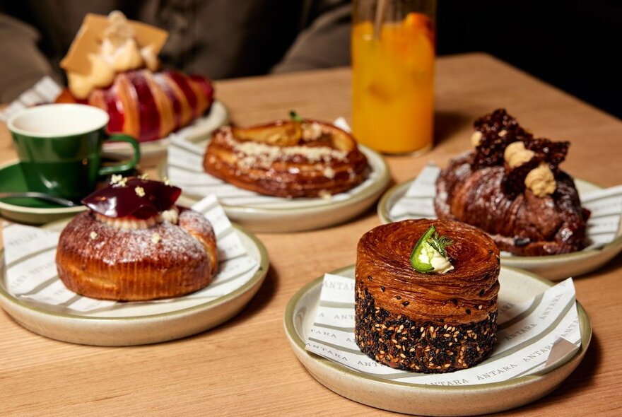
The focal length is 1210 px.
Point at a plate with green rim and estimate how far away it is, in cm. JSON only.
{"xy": [300, 208], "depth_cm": 85.5}
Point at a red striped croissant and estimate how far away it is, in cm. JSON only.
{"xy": [150, 102], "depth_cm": 100.7}
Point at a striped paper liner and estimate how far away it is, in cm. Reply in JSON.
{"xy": [505, 359], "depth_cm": 68.7}
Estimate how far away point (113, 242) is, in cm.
74.5
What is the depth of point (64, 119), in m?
0.915
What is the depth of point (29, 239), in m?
0.798
